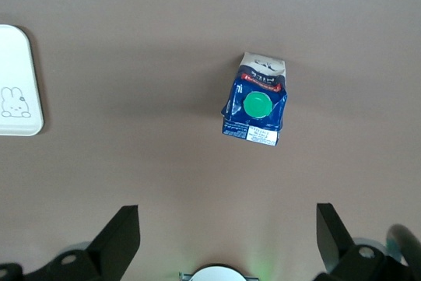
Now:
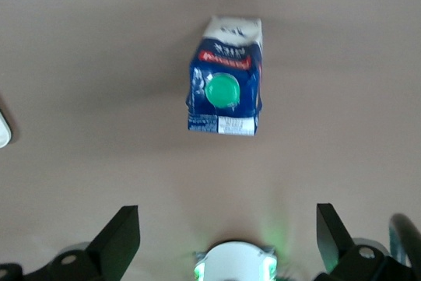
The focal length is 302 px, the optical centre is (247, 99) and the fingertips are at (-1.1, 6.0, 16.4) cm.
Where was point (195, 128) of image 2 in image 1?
[228, 132]
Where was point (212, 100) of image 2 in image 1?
[247, 111]
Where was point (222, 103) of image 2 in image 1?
[256, 115]
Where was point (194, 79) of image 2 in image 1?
[236, 92]
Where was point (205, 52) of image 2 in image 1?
[245, 74]
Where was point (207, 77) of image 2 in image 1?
[246, 92]
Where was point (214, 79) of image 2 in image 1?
[251, 94]
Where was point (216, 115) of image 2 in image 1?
[248, 124]
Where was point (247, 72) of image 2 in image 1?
[278, 94]
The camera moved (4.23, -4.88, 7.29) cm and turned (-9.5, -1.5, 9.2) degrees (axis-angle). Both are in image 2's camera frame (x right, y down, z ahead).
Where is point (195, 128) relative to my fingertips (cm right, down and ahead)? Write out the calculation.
In image 1: (228, 132)
Lens distortion: small
Without the rotation = (228, 132) rotated by (9.5, 1.5, -9.2) degrees = (237, 84)
Disparity in y = 84 - 128 = -44 px
Pixels from centre = 84 - 99 = -15 px
Depth = (focal length * move down - pixels from centre * move ahead) / disparity = (302 * (-4.88) - (-15) * 7.29) / (-44) = (-1473.76 - (-109.35)) / (-44) = -1364.41 / (-44) = 31.0 cm
Right of the camera = (x - centre x) * depth / focal length = (195 - 247) * 31.0 / 302 = -5.3 cm
Down from the camera = (y - centre y) * depth / focal length = (128 - 99) * 31.0 / 302 = 3.0 cm
Offset = (right, down, depth) - fingertips = (-5.3, 3.0, 31.0) - (-1.1, 6.0, 16.4) = (-4.2, -3.0, 14.6) cm
If I closed now, would that point be between the fingertips? no
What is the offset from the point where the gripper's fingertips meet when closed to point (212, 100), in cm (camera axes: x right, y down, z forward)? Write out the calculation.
In image 1: (247, 111)
Lens distortion: small
Without the rotation = (247, 111) rotated by (9.5, 1.5, -9.2) degrees = (253, 60)
Disparity in x = 253 - 212 = 41 px
Pixels from centre = 253 - 247 = 6 px
Depth = (focal length * move right - pixels from centre * move ahead) / disparity = (302 * 4.23 - 6 * 7.29) / 41 = (1277.46 - 43.74) / 41 = 1233.72 / 41 = 30.1 cm
Right of the camera = (x - centre x) * depth / focal length = (212 - 247) * 30.1 / 302 = -3.5 cm
Down from the camera = (y - centre y) * depth / focal length = (100 - 99) * 30.1 / 302 = 0.1 cm
Offset = (right, down, depth) - fingertips = (-3.5, 0.1, 30.1) - (-1.1, 6.0, 16.4) = (-2.4, -5.9, 13.7) cm
If I closed now, would that point be between the fingertips? no
